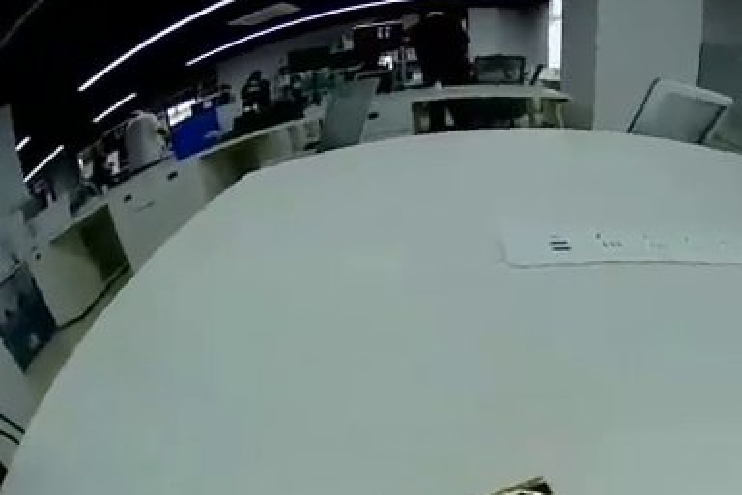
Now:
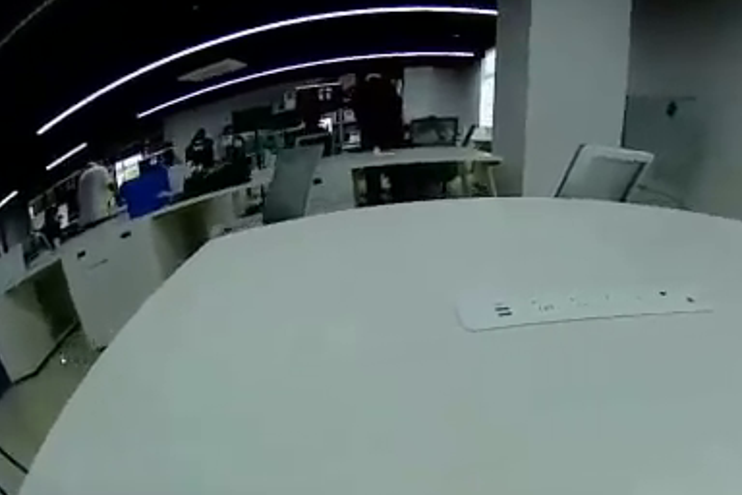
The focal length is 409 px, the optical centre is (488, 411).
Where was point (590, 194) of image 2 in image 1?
[664, 133]
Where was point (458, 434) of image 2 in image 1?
[475, 401]
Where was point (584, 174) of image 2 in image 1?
[658, 111]
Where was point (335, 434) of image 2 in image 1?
[325, 392]
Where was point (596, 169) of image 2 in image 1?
[670, 106]
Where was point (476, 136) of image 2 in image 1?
[544, 76]
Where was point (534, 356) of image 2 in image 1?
[587, 304]
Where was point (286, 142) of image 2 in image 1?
[346, 79]
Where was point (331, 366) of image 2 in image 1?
[339, 307]
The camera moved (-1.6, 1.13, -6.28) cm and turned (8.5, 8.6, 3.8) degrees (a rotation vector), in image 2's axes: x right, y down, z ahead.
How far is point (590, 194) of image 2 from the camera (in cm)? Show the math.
Match in image 1: (664, 133)
Lens distortion: too large to triangulate
Depth: about 105.0 cm
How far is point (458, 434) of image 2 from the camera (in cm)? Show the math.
Match in image 1: (475, 401)
Lens distortion: small
Corrected for the turn = (475, 401) rotated by (-8.5, -8.6, -3.8) degrees = (414, 465)
Disparity in x = 414 - 458 = -44 px
Pixels from centre = 414 - 488 = -74 px
Depth = (focal length * move right - pixels from centre * move ahead) / disparity = (409 * (-1.6) - (-74) * (-6.28)) / (-44) = (-654.4 - 464.72) / (-44) = -1119.12 / (-44) = 25.4 cm
